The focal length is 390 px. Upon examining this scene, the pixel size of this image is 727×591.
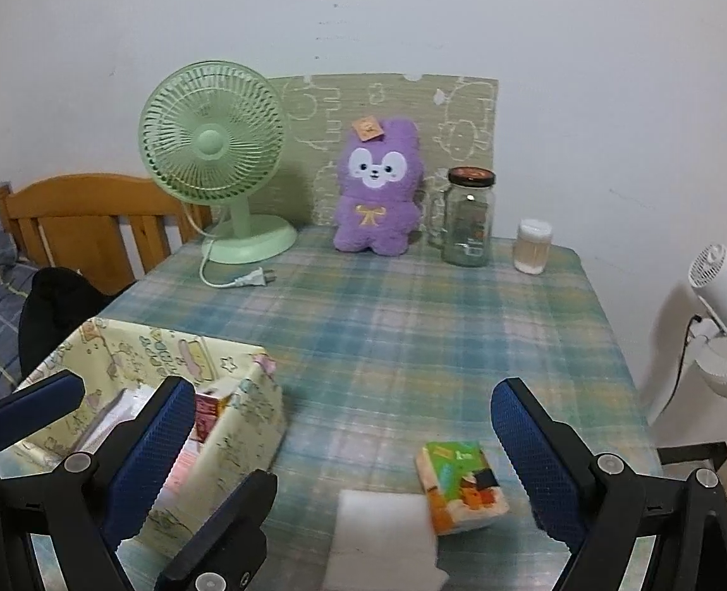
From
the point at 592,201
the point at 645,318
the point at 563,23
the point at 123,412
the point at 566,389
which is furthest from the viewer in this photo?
the point at 645,318

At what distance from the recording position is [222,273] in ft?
1.92

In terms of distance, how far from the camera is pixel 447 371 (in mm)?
400

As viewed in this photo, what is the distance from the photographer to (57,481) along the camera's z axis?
0.06 m

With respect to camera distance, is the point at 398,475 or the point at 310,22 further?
the point at 310,22

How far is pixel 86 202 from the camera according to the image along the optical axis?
80.9 centimetres

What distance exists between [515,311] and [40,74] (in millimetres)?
1247

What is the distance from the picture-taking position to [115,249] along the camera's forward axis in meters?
0.87

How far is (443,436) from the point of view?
329 millimetres

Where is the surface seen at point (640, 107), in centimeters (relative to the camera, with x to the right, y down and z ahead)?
(48.6, -31.3, 49.0)

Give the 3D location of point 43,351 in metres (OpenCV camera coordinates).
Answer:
(-0.737, 0.143, 0.674)

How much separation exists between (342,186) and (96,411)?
1.584 ft

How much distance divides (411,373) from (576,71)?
545 millimetres

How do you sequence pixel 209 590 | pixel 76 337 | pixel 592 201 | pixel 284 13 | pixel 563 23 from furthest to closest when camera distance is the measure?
pixel 592 201 → pixel 284 13 → pixel 563 23 → pixel 76 337 → pixel 209 590

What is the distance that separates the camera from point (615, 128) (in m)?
0.52

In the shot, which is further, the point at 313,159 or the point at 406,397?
the point at 313,159

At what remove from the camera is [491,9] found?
0.47 meters

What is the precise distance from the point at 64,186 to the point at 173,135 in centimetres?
64.8

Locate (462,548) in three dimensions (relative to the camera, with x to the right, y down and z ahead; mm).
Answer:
(75, 187, 237)

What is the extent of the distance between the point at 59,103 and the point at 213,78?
0.67 m

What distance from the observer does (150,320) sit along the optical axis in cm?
48.0

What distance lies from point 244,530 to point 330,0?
696 millimetres

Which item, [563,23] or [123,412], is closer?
[123,412]
